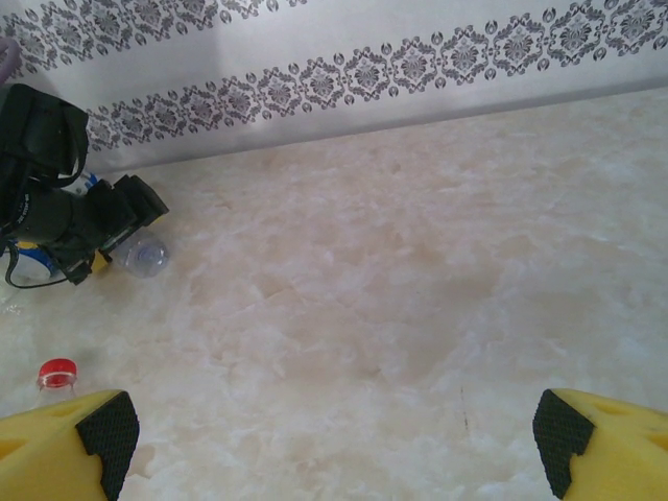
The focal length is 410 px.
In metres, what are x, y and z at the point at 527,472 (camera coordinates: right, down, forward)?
(0.130, 0.146, 0.272)

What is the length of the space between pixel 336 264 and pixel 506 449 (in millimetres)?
225

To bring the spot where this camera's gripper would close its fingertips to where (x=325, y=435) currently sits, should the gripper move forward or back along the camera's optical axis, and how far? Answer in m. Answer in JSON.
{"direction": "forward", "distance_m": 0.229}

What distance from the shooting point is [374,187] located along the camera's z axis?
487 millimetres

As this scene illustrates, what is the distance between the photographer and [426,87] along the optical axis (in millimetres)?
522

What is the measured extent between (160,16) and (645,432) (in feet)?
1.921

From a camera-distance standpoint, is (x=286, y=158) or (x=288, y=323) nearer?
(x=288, y=323)

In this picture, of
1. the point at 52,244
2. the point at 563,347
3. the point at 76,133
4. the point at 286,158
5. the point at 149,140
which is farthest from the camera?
the point at 149,140

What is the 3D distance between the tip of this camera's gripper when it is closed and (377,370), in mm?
262

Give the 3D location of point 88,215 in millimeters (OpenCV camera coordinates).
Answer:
(-249, -40, 411)

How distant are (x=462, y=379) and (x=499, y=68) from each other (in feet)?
1.242

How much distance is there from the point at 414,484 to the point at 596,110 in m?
0.453

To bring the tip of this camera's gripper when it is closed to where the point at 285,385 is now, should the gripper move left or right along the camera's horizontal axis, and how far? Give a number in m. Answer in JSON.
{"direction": "left", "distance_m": 0.043}

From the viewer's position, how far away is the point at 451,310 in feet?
1.187

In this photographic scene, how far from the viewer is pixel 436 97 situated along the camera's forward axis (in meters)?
0.529

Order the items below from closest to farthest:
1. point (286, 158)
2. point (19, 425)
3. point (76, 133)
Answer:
point (19, 425) < point (76, 133) < point (286, 158)

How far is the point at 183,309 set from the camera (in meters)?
0.445

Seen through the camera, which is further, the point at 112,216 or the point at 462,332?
the point at 112,216

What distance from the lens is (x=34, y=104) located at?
33.8cm

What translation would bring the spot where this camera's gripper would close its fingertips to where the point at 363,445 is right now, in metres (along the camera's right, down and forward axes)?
(0.022, 0.109, 0.217)

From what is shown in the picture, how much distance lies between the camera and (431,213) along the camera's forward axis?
0.439 metres

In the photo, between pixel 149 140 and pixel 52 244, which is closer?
pixel 52 244

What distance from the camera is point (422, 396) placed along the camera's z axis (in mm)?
322

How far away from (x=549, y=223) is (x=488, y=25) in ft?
0.788

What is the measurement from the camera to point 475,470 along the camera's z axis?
28.1 cm

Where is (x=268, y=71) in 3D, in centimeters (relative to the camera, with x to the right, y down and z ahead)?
(-8.5, -23.7, 52.8)

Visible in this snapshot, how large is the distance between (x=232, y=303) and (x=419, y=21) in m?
0.377
